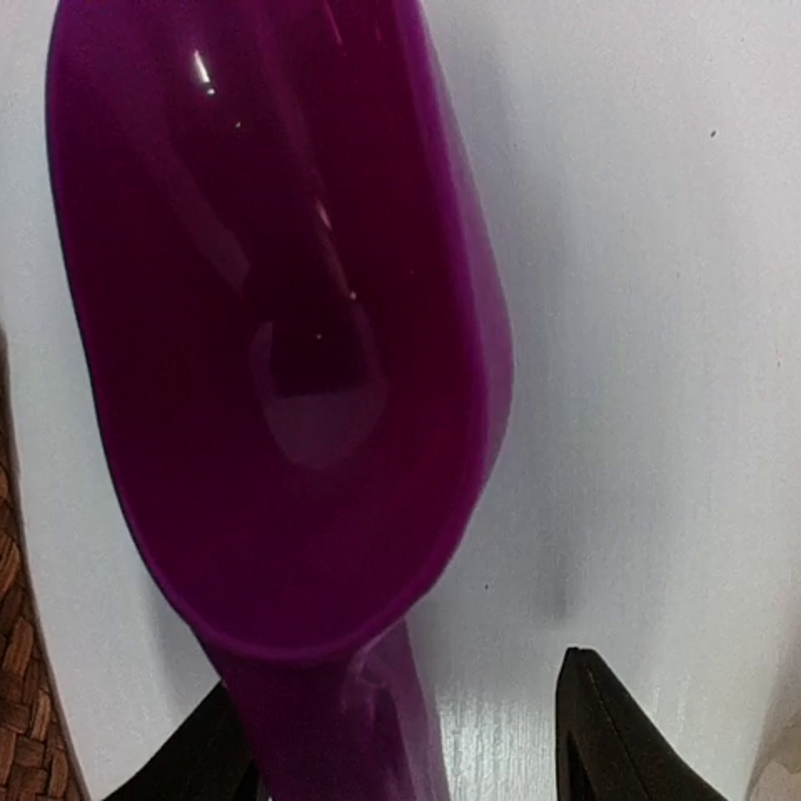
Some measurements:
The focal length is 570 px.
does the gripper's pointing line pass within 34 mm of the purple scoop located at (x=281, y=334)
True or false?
False

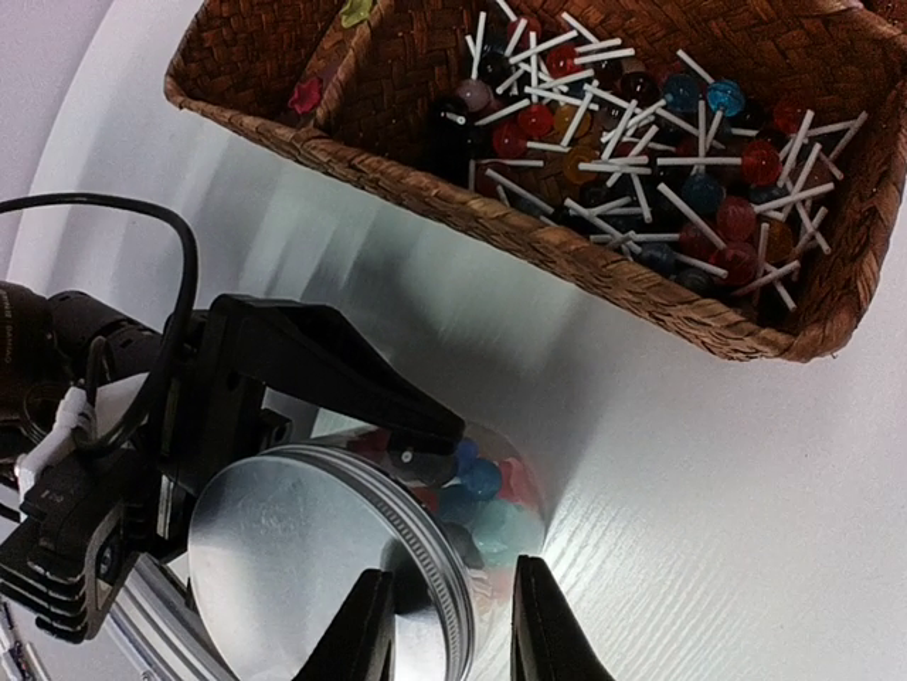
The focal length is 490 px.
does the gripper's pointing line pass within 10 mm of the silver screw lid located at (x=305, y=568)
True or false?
False

